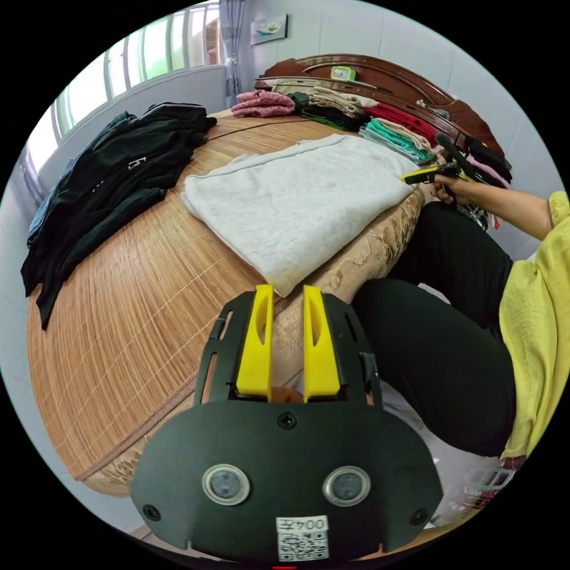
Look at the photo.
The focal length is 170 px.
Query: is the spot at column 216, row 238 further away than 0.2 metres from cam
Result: yes
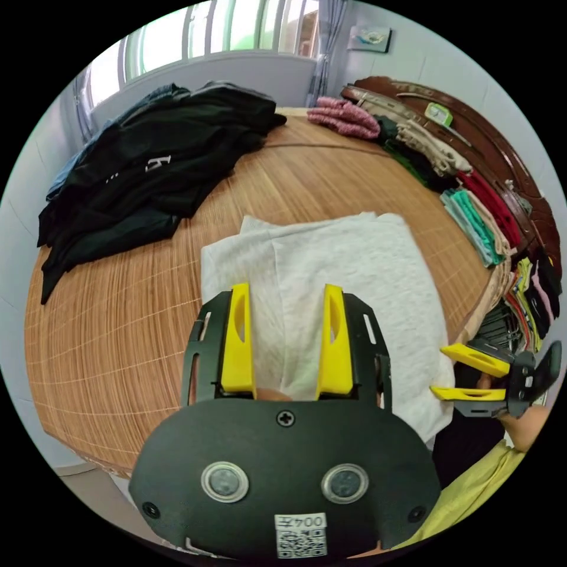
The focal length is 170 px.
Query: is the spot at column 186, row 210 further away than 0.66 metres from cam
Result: no
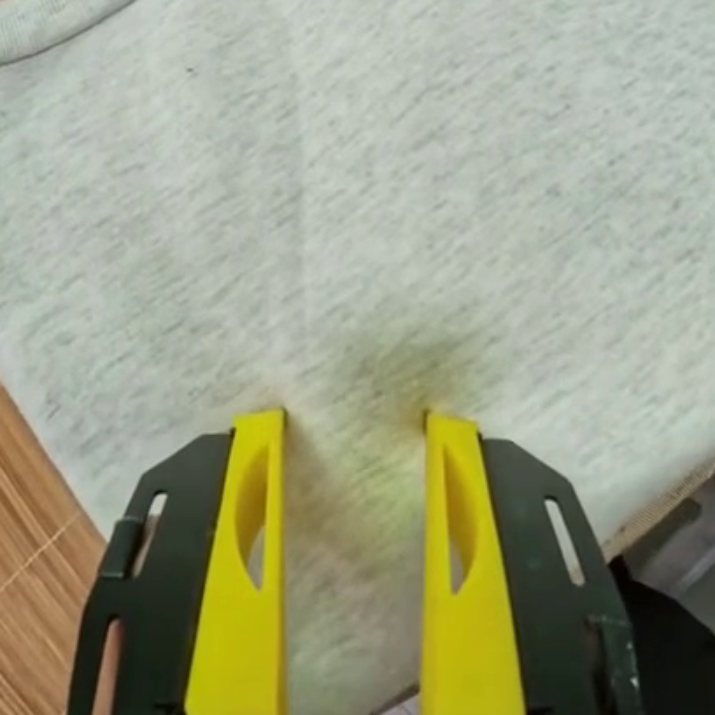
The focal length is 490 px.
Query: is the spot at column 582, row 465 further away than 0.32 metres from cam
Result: no
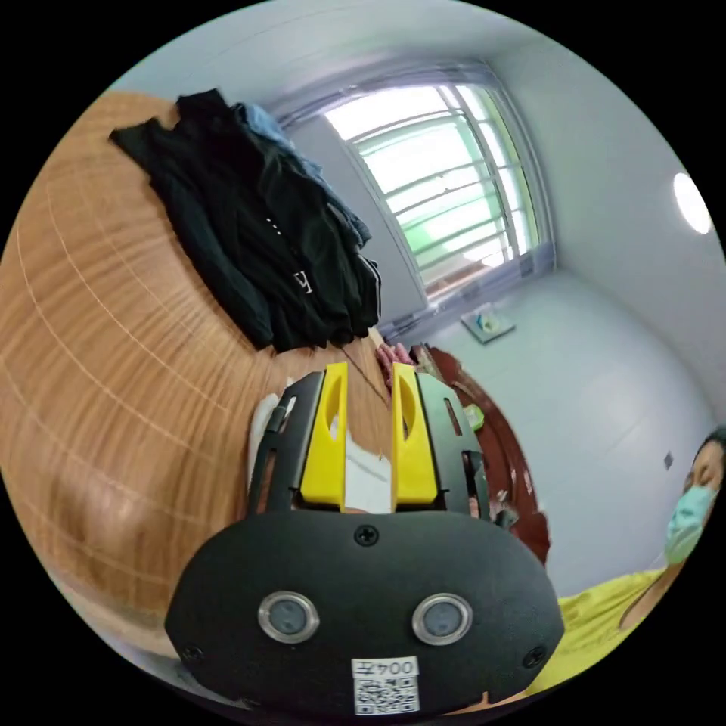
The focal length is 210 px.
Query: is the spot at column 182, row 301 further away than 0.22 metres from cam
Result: yes
